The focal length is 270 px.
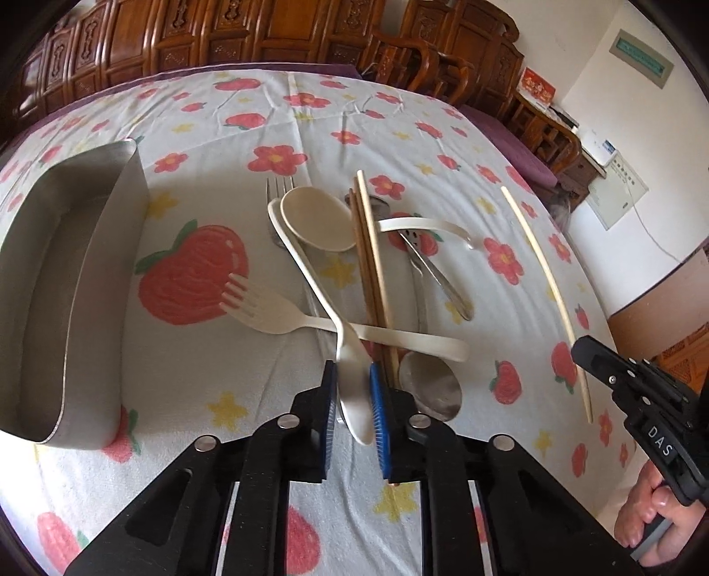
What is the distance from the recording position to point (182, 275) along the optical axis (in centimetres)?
14.9

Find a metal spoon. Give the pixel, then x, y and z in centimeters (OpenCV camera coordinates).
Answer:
[432, 390], at (4.4, 5.0, 14.4)

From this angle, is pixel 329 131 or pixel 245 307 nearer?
pixel 245 307

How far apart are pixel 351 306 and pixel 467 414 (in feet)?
0.344

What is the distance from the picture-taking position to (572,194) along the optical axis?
1.128 metres

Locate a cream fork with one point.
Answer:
(262,310)

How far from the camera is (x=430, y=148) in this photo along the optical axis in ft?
1.057

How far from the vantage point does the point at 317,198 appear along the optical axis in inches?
7.16

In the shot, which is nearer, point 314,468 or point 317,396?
point 314,468

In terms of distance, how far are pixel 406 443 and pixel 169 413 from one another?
0.396ft

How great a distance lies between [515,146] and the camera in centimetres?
78.8

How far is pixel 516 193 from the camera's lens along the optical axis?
346 mm

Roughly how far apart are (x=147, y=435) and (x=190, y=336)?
0.209 ft

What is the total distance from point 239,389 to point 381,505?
0.100m

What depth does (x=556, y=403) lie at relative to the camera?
0.592 ft

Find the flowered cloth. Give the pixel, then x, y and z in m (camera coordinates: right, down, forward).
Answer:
(200,390), at (-0.081, 0.047, 0.123)

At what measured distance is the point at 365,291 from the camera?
0.567 ft

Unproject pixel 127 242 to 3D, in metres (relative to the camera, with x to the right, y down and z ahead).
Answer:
(-0.148, -0.039, 0.130)

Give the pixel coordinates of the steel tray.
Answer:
(67,284)

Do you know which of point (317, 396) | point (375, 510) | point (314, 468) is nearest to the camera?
point (314, 468)

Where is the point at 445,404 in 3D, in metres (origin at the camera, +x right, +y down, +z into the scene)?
(0.051, 0.058, 0.140)
